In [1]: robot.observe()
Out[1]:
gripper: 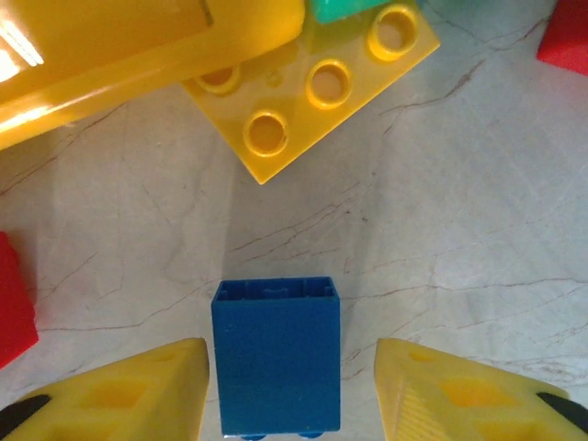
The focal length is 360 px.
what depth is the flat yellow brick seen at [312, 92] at 70 mm.
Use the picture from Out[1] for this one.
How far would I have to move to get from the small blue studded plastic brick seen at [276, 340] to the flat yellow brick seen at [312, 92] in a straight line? 58 mm.
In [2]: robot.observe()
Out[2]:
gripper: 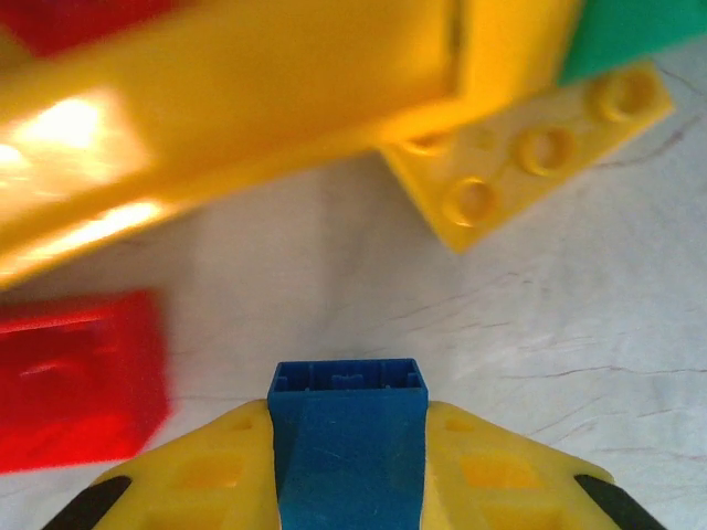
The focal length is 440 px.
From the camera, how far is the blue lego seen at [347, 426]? 84 mm.
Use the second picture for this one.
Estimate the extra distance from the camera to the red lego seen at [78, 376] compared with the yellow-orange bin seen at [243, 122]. 27 mm.
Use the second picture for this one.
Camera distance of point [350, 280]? 105 mm.
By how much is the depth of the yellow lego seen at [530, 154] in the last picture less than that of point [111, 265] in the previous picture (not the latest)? 24 mm.
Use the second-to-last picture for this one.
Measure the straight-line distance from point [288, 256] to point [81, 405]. 58 mm.
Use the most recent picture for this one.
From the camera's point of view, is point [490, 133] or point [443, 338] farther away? Point [443, 338].
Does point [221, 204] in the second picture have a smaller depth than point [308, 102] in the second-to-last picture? No.
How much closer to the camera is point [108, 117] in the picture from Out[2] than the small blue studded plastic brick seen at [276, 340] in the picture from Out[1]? 31 mm.
